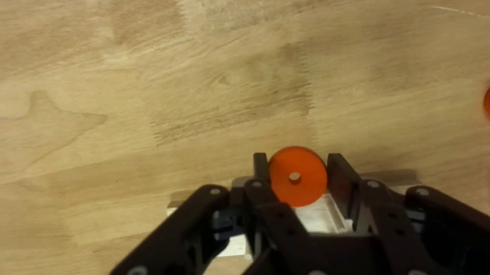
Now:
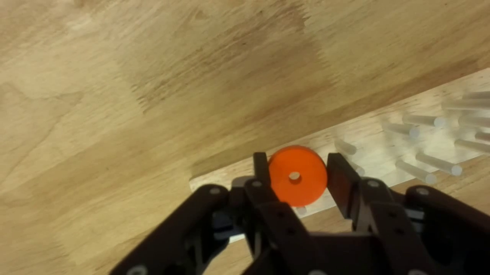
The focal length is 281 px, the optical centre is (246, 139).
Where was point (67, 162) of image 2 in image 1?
[83, 168]
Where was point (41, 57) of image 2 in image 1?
[75, 77]
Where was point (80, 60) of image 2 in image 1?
[110, 89]
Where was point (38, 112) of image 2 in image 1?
[65, 122]
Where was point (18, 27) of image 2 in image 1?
[58, 46]
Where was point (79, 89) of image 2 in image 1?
[104, 112]
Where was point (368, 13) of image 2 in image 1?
[363, 117]
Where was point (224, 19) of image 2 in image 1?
[243, 89]
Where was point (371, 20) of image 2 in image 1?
[364, 123]
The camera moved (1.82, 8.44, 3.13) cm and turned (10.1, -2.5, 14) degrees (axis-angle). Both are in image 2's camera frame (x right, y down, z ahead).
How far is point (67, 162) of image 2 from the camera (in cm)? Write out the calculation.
Match in image 1: (83, 168)
Lens distortion: small
Without the rotation = (83, 168) rotated by (-10.1, 2.5, -14) degrees = (110, 256)
Parallax in y = 256 - 162 = 94 px
Pixels from centre = 256 - 139 = 117 px
Depth = (focal length * move down - pixels from centre * move ahead) / parallax = (281 * 8.44 - 117 * 3.13) / 94 = (2371.64 - 366.21) / 94 = 2005.43 / 94 = 21.3 cm
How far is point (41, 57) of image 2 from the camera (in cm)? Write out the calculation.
Match in image 1: (75, 77)
Lens distortion: small
Without the rotation = (75, 77) rotated by (-10.1, 2.5, -14) degrees = (89, 168)
Parallax in y = 168 - 57 = 111 px
Pixels from centre = 168 - 139 = 29 px
Depth = (focal length * move down - pixels from centre * move ahead) / parallax = (281 * 8.44 - 29 * 3.13) / 111 = (2371.64 - 90.77) / 111 = 2280.87 / 111 = 20.5 cm
